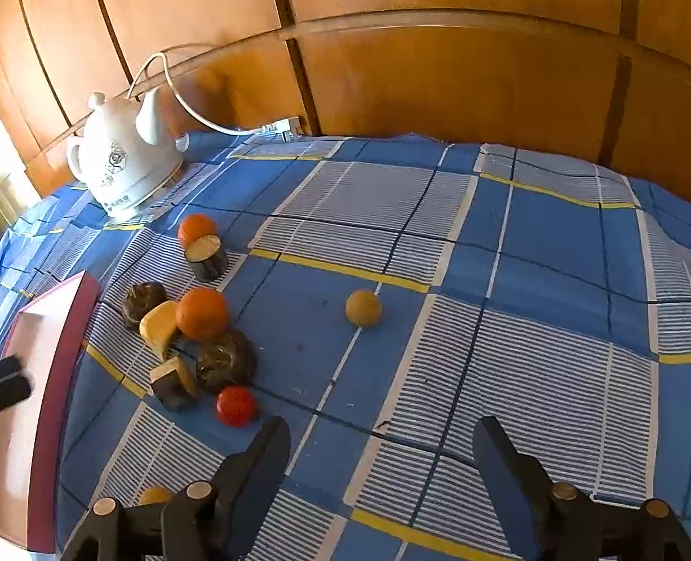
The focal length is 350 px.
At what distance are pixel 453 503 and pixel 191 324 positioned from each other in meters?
0.20

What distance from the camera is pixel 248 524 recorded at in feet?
0.21

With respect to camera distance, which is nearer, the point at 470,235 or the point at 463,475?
the point at 463,475

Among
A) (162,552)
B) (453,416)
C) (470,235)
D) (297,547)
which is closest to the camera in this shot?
(162,552)

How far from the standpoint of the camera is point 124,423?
0.698ft

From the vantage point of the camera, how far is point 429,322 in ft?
0.72

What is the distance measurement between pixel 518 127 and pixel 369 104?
0.609 feet

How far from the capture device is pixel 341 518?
15.0 centimetres

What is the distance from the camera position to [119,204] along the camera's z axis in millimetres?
419

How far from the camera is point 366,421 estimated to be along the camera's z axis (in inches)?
7.34

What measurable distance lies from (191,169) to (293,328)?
37.4 centimetres

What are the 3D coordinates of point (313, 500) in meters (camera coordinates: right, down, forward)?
(-0.020, 0.118, 0.160)

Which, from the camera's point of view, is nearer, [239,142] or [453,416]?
[453,416]

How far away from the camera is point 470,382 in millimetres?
188

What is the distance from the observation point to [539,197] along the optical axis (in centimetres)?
28.3

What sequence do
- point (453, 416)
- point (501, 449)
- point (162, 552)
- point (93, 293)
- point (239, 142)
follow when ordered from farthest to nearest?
point (239, 142) → point (93, 293) → point (453, 416) → point (501, 449) → point (162, 552)

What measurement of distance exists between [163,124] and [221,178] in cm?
13.2

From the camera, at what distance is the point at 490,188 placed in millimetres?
300

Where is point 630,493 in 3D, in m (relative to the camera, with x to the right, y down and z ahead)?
(0.155, 0.112, 0.113)

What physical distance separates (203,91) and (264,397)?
0.51 m

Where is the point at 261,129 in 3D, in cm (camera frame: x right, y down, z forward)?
(-11.9, -21.3, 44.3)

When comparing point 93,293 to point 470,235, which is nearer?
point 470,235

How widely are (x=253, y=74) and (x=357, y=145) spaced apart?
0.671 feet
